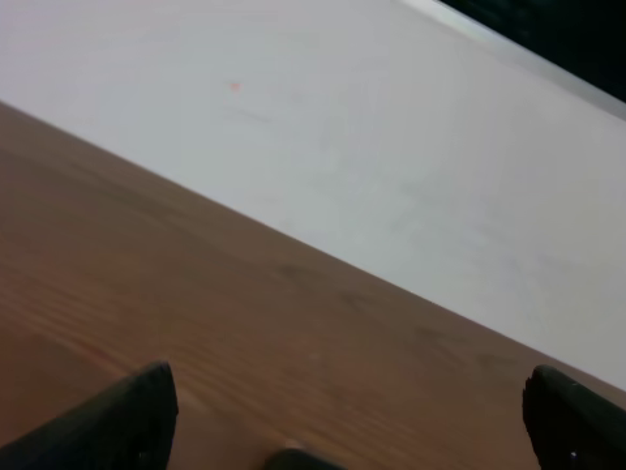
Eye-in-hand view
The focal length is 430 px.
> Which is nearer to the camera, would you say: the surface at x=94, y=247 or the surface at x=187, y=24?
The surface at x=94, y=247.
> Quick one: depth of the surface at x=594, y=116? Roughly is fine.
52 cm.
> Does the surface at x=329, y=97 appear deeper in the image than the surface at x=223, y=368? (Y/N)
Y.
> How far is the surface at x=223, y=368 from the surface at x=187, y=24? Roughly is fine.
42 cm.
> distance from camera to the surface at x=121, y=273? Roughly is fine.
41 cm.
